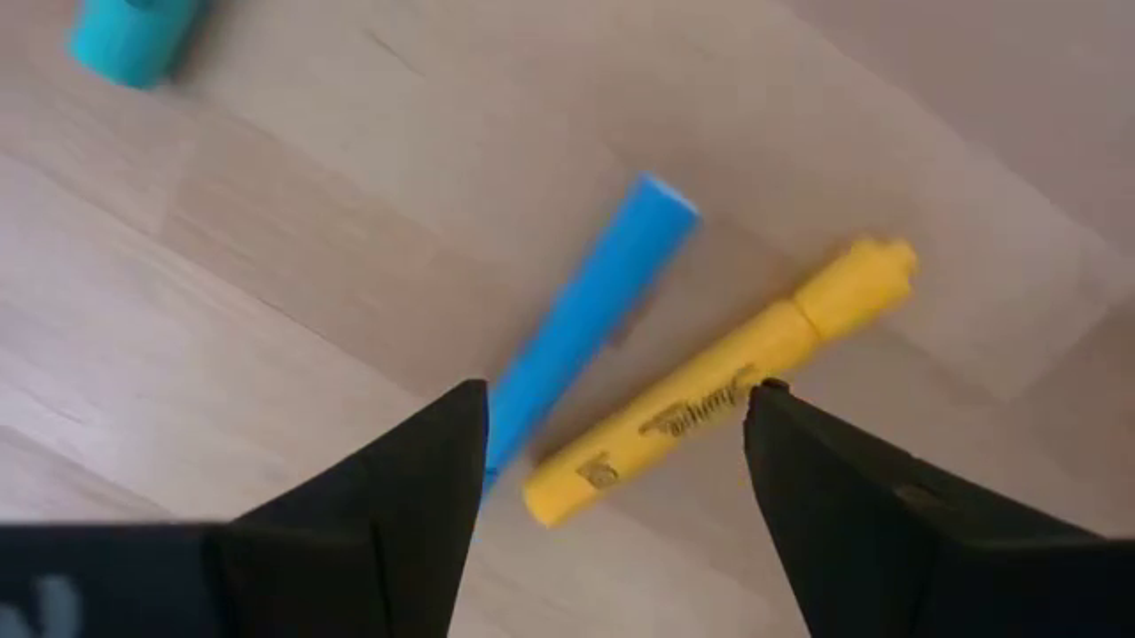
If you walked around to the far side and faced the camera, would the blue marker at (651, 224) be on your right or left relative to the yellow marker at (861, 284)?
A) right
B) left
A
Asked which side of the yellow marker at (861, 284) the blue marker at (651, 224) is on, which answer would be the truth, right or left?
A) left
B) right
A
